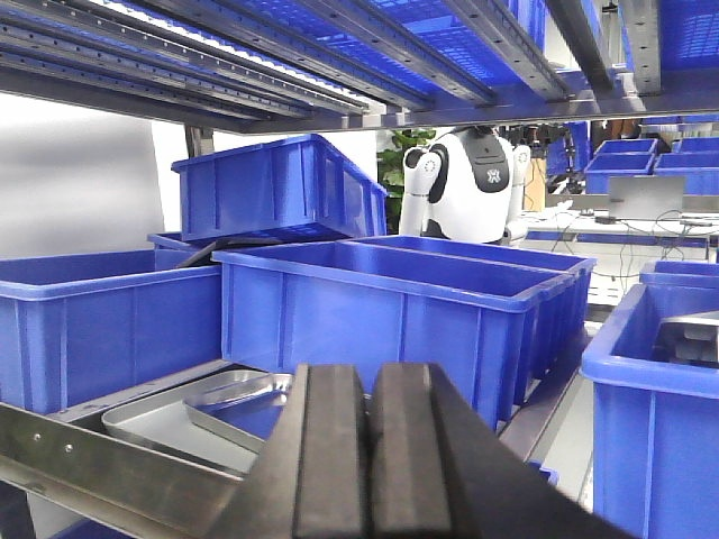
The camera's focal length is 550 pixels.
distance camera to the surface at (x=408, y=282) ... 666 mm
distance from camera to the surface at (x=17, y=27) ... 758 mm
farther item, the surface at (x=117, y=270) vs the surface at (x=310, y=274) ... the surface at (x=117, y=270)
sensor-to-surface at (x=428, y=305) distance ... 656 mm
camera depth of the surface at (x=290, y=268) ... 758 mm
the surface at (x=586, y=57) range from camera ... 849 mm
